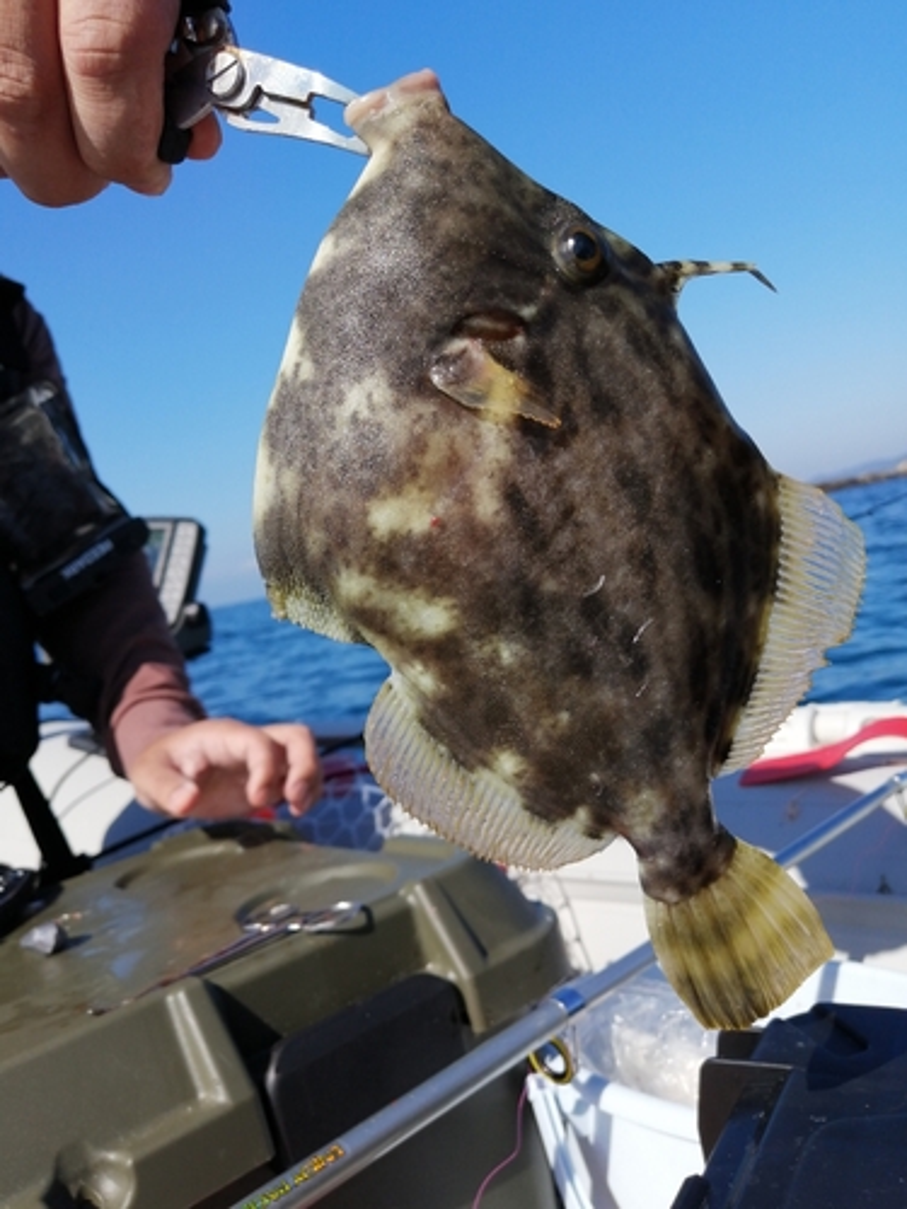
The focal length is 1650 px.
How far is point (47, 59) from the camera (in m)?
0.486
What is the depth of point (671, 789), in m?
0.461
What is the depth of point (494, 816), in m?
0.468
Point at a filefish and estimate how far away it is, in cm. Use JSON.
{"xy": [545, 538], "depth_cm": 43.5}
